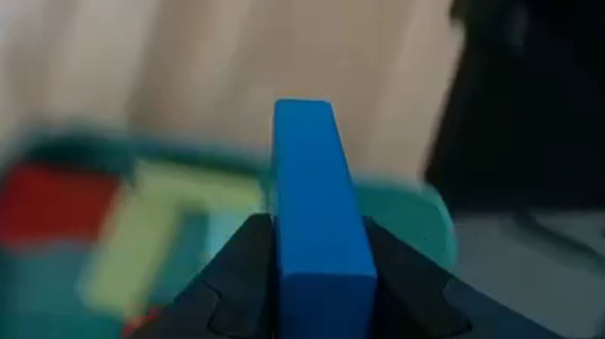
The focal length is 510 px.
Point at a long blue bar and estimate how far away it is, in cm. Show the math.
Pixel: (322, 241)
Edges: (275, 250), (369, 248)
Span in the image = sqrt((369 - 275)^2 + (250 - 248)^2) = 94 px
Real span: about 1.4 cm
Depth = focal length * real span / span in the image = 510 * 1.4 / 94 = 7.6 cm
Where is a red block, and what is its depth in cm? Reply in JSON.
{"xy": [46, 205], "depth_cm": 24.3}
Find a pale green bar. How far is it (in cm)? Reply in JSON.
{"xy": [149, 233], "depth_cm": 25.3}
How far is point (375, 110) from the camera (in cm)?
30.2
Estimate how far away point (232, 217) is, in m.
0.277
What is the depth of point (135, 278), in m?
0.252
